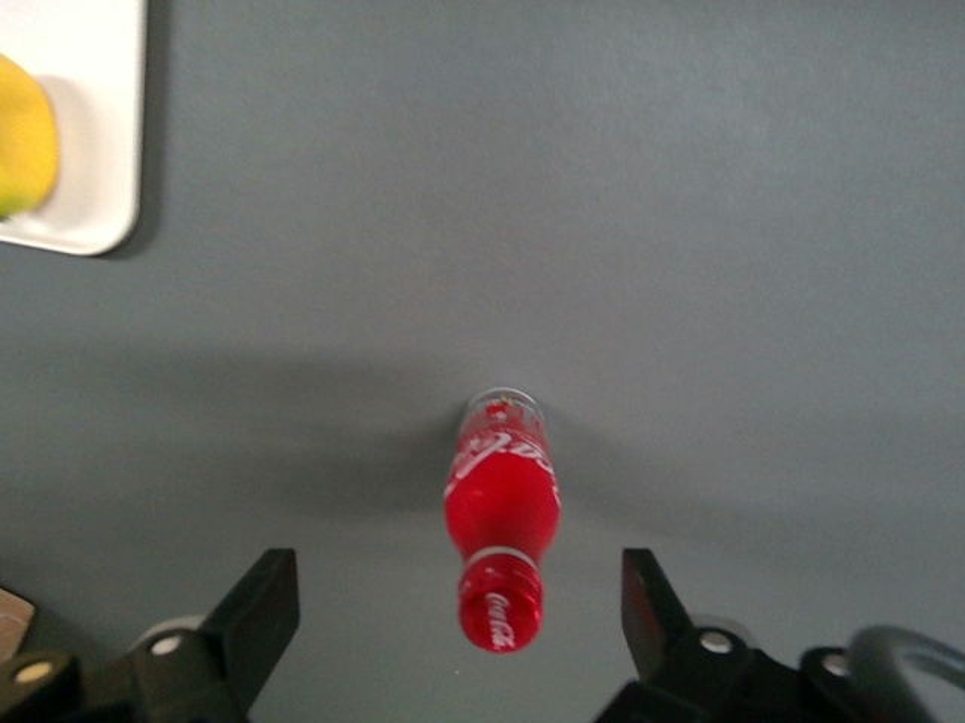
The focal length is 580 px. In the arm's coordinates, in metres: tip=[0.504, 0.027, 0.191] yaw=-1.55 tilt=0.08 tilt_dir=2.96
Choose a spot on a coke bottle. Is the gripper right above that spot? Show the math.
Coke bottle: at (501, 533)
Spot straight below the gripper: (479, 382)
Error right in the picture ≈ 0.013 m
Error up in the picture ≈ -0.022 m
Picture right, in the arm's axes = (cos(yaw), sin(yaw)) = (cos(-1.55), sin(-1.55)) = (0.021, -1.000)
Picture up, in the arm's axes = (-sin(yaw), cos(yaw)) = (1.000, 0.021)
Move = error right * picture right + error up * picture up = 0.013 * (0.021, -1.000) + (-0.022) * (1.000, 0.021) = (-0.022, -0.013) m
Goal = tip + move = (0.504, 0.027) + (-0.022, -0.013) = (0.482, 0.014) m
Length of the move = sqrt((-0.022)^2 + (-0.013)^2) = 0.026 m
Lined up (within 0.02 m)? 0.026 >= 0.02, so no
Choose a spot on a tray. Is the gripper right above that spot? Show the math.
Tray: at (107, 179)
Spot straight below the gripper: (479, 382)
Error right in the picture ≈ -0.211 m
Error up in the picture ≈ 0.122 m
Picture right, in the arm's axes = (cos(yaw), sin(yaw)) = (cos(-1.55), sin(-1.55)) = (0.021, -1.000)
Picture up, in the arm's axes = (-sin(yaw), cos(yaw)) = (1.000, 0.021)
Move = error right * picture right + error up * picture up = -0.211 * (0.021, -1.000) + 0.122 * (1.000, 0.021) = (0.118, 0.214) m
Goal = tip + move = (0.504, 0.027) + (0.118, 0.214) = (0.622, 0.241) m
Length of the move = sqrt(0.118^2 + 0.214^2) = 0.244 m
Lined up (within 0.02 m)? 0.244 >= 0.02, so no
